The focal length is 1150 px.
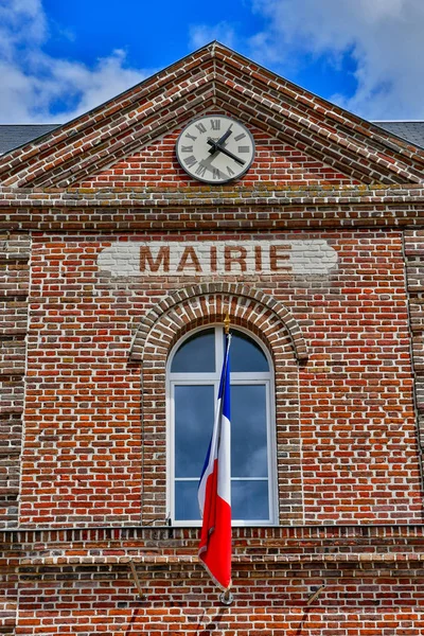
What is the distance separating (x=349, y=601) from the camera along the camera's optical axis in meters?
11.5

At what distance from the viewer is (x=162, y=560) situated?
454 inches

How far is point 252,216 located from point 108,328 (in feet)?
6.87

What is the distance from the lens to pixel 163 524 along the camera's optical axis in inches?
467

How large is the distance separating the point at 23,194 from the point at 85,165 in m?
0.80

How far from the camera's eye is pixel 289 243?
516 inches

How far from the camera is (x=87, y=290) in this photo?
1284cm

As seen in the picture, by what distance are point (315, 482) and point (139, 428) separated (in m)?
1.94

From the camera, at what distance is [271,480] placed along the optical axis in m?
12.3

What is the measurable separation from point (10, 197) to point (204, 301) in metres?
2.55

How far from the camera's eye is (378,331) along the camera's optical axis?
1271 cm

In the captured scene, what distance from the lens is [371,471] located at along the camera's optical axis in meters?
12.1

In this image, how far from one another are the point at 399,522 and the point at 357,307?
2.43 m

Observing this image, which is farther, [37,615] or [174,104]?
[174,104]

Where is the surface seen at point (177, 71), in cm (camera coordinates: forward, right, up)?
(1384, -41, 296)

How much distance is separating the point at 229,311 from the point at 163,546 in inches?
108

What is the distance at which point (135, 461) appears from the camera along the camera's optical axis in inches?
476

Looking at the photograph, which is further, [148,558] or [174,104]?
[174,104]

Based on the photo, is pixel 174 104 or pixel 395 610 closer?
pixel 395 610

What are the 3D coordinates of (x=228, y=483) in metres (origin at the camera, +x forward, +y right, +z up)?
(11.26, 0.16, -1.62)

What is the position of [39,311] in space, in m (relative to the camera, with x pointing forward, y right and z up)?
(12.77, -1.91, 0.08)
